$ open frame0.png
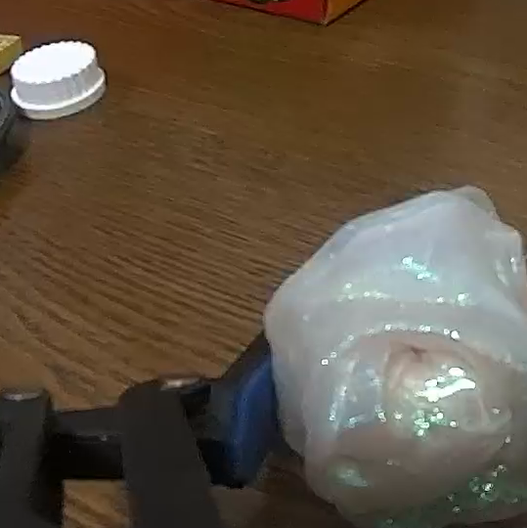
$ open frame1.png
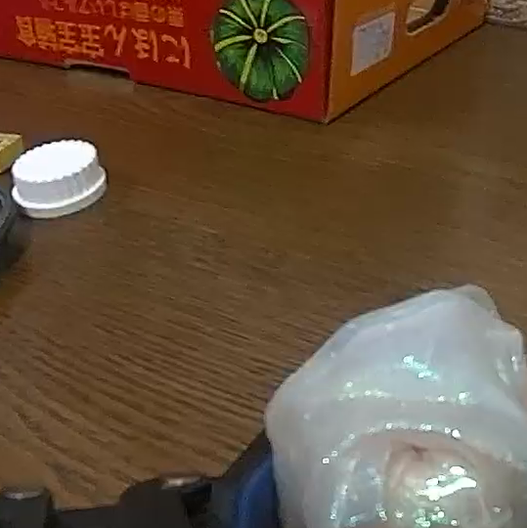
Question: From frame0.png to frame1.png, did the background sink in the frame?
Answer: Yes.

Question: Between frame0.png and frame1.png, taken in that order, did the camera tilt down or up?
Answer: Up.

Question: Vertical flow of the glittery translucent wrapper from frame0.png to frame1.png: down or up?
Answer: Down.

